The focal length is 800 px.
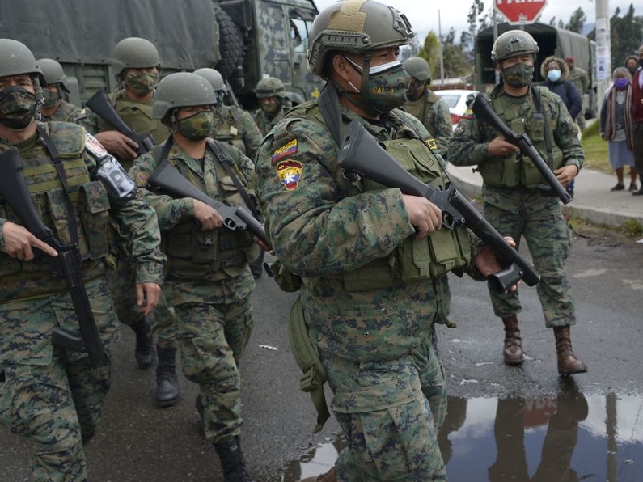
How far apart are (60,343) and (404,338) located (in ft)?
4.25

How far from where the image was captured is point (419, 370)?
2.70 m

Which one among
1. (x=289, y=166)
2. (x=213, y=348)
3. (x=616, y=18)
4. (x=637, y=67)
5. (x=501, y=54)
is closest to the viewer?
(x=289, y=166)

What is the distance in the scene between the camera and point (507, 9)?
11459 mm

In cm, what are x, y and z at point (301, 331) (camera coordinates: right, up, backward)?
(-7, -31, -276)

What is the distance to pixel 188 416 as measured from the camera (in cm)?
457

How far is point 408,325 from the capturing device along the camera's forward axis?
260 centimetres

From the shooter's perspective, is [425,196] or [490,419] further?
[490,419]

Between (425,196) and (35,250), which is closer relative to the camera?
(425,196)

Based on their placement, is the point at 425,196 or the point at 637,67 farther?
the point at 637,67

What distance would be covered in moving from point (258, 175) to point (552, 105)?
287cm

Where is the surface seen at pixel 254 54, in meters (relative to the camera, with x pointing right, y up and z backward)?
(-1.07, 2.97, -12.69)

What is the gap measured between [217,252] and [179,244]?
202 millimetres

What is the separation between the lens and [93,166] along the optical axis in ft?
10.7

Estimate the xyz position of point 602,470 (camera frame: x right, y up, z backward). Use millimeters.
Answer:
(1261, -1031, -3551)

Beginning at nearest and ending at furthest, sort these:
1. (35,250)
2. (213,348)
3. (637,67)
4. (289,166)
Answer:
(289,166), (35,250), (213,348), (637,67)

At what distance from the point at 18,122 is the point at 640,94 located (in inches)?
324

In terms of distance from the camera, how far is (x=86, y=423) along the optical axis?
3274 millimetres

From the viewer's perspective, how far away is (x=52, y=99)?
220 inches

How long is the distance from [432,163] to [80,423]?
1764 millimetres

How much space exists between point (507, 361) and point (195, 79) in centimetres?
254

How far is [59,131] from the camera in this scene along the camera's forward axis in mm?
3245

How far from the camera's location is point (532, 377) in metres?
4.71
